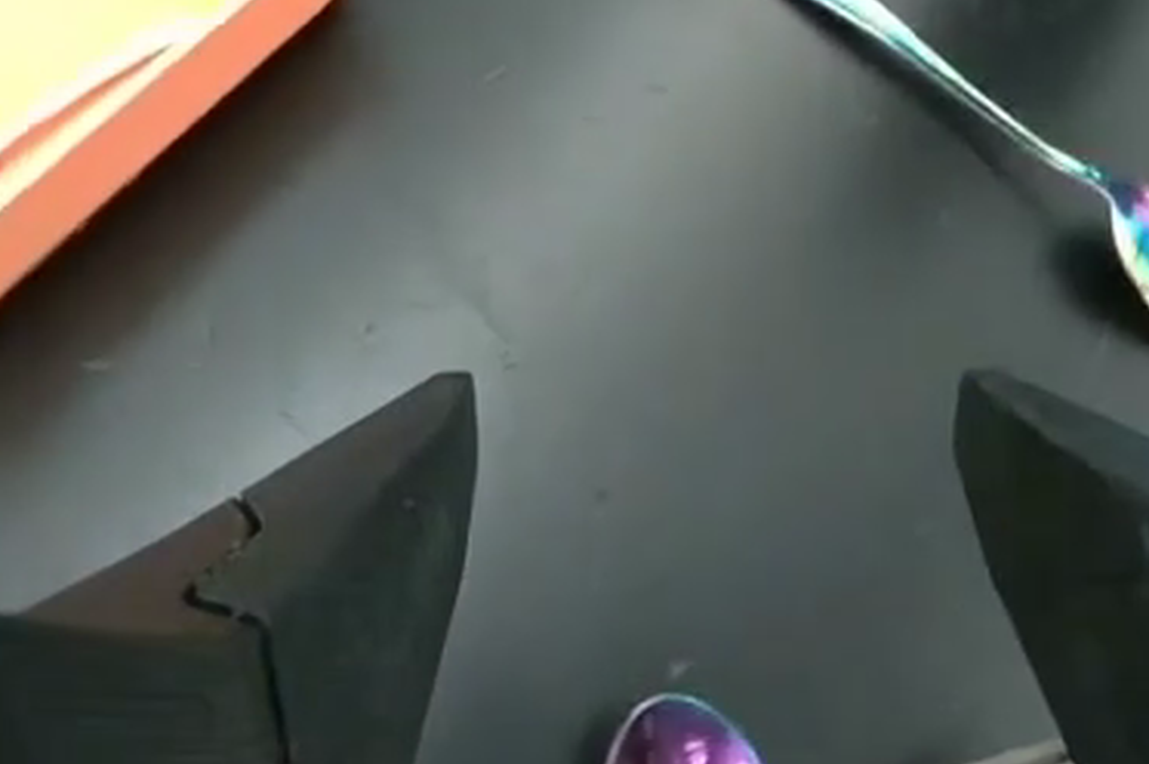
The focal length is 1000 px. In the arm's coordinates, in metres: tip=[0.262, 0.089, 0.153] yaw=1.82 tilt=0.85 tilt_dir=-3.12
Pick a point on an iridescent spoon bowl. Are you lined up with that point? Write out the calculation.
Iridescent spoon bowl: at (657, 743)
Going straight down, the gripper lands at: (516, 602)
Offset right in the image ≈ 0.035 m
Offset up in the image ≈ -0.030 m
Image right, in the arm's axes = (cos(yaw), sin(yaw)) = (cos(1.82), sin(1.82)) = (-0.247, 0.969)
Image up, in the arm's axes = (-sin(yaw), cos(yaw)) = (-0.969, -0.247)
Move = offset right × image right + offset up × image up = 0.035 × (-0.247, 0.969) + (-0.030) × (-0.969, -0.247) = (0.020, 0.041) m
New position = tip + move = (0.262, 0.089) + (0.020, 0.041) = (0.282, 0.130) m
Distance to move = √(0.020² + 0.041²) = 0.046 m
Lined up (within 0.02 m)? 0.046 ≥ 0.02, so no
